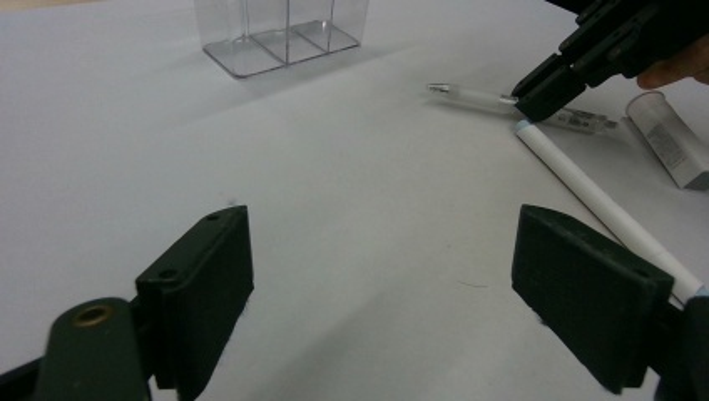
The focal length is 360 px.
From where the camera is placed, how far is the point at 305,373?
0.447ft

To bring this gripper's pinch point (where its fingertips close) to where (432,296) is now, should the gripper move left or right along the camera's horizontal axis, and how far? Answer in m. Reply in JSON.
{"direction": "right", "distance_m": 0.026}

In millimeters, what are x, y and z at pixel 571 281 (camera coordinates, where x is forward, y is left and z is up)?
(79, -47, -18)

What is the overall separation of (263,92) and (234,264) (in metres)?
0.200

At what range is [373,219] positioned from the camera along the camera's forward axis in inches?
7.59

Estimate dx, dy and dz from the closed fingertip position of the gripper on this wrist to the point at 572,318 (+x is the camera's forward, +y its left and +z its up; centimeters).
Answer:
(-3.4, -3.8, -1.8)

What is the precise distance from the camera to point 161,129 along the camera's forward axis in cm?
21.7

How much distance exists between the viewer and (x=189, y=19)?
0.321 meters

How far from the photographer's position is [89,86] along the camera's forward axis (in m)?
0.237

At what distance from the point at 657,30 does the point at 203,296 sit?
0.847 feet

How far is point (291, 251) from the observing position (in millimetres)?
172

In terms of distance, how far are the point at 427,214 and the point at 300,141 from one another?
9.1 cm

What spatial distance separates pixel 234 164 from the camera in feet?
0.675

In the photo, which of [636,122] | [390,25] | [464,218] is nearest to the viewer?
[464,218]

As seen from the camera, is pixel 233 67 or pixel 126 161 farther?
pixel 233 67

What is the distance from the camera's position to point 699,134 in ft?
0.996

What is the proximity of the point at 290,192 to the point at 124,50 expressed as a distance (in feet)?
0.628

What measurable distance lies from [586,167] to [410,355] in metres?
0.193

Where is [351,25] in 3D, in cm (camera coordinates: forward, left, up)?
(30.4, 0.2, 14.7)

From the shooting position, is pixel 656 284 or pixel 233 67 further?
pixel 233 67

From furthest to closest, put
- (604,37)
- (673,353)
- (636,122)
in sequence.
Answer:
(636,122)
(604,37)
(673,353)

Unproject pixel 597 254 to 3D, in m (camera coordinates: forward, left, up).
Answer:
(0.073, -0.049, -0.011)

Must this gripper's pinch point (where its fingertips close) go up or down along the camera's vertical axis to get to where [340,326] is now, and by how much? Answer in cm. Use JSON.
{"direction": "down", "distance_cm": 4.5}

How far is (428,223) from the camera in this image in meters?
0.196

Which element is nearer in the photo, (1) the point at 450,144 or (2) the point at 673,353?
(2) the point at 673,353

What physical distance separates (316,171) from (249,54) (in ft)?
0.359

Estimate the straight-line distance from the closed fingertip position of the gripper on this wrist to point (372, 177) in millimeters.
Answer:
102
